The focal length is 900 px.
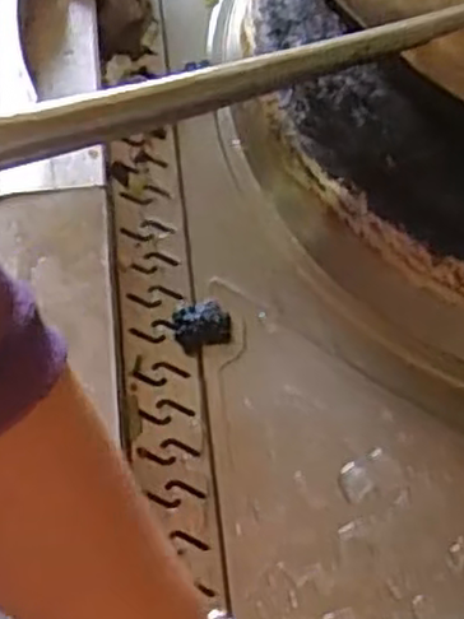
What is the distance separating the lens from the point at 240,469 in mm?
530

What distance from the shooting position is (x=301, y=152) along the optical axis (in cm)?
57.1

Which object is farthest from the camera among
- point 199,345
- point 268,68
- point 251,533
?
point 199,345

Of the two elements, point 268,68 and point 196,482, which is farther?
point 196,482

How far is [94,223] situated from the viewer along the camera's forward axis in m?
0.555

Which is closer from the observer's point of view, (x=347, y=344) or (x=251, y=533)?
(x=251, y=533)

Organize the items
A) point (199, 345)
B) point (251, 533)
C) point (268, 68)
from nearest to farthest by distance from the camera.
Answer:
1. point (268, 68)
2. point (251, 533)
3. point (199, 345)

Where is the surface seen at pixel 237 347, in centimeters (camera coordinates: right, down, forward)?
(0.3, 2.3, 57.4)

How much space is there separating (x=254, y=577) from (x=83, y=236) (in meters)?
0.222

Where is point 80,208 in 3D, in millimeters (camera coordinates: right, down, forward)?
(-96, -64, 559)

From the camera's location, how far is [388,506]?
526 millimetres

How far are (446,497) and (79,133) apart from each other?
1.044 feet

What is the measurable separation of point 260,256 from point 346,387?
10.5 cm

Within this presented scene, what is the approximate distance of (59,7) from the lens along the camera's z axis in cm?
63.3

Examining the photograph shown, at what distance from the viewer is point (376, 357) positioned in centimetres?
57.4

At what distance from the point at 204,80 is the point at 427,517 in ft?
0.947

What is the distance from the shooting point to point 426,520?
52.4 centimetres

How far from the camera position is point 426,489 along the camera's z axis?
20.95 inches

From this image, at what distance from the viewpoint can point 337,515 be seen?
525 mm

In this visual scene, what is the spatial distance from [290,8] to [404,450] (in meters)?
0.289

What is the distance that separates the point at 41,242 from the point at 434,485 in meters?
0.271

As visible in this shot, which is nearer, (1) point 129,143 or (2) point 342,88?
(2) point 342,88

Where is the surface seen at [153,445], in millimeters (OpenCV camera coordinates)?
(-47, 80, 539)
